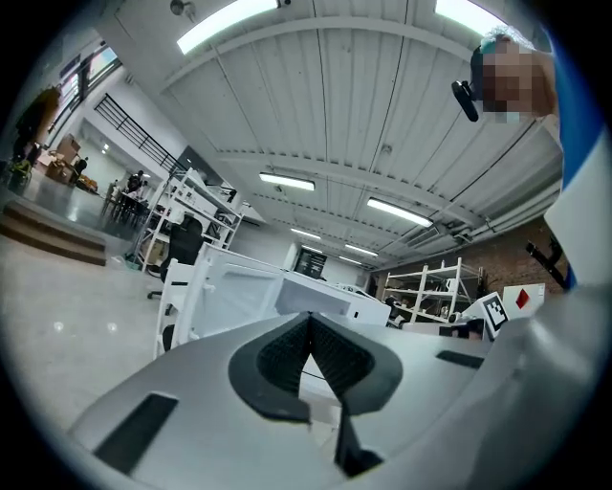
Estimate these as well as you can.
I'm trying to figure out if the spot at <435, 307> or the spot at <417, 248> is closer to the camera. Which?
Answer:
spot at <435, 307>
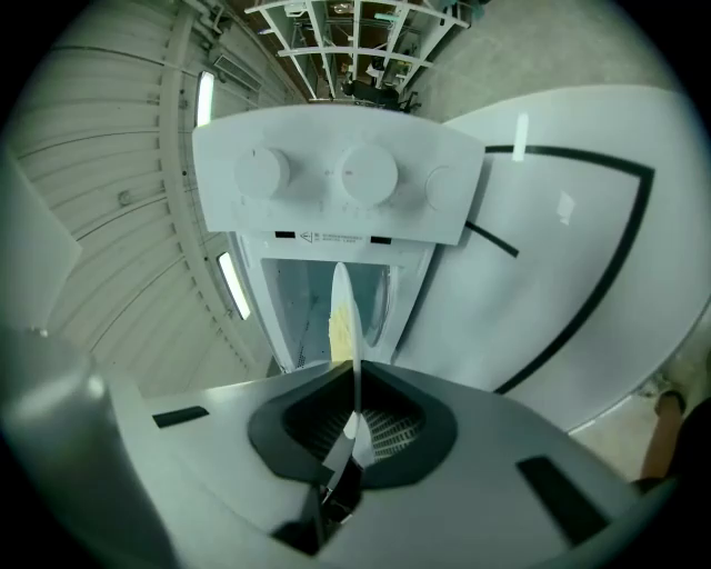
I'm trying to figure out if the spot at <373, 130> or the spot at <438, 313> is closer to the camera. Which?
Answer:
spot at <373, 130>
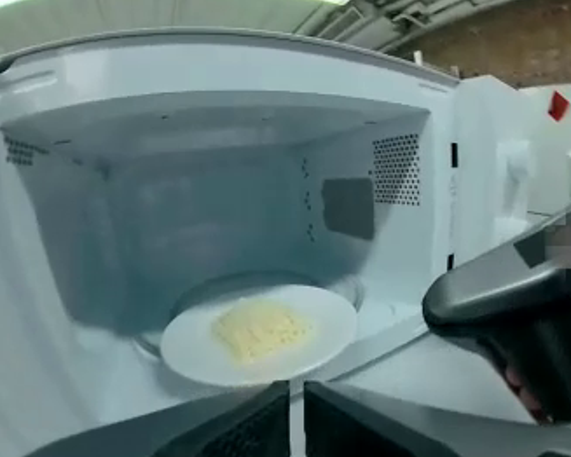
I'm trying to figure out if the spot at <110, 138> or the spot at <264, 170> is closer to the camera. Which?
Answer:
spot at <110, 138>
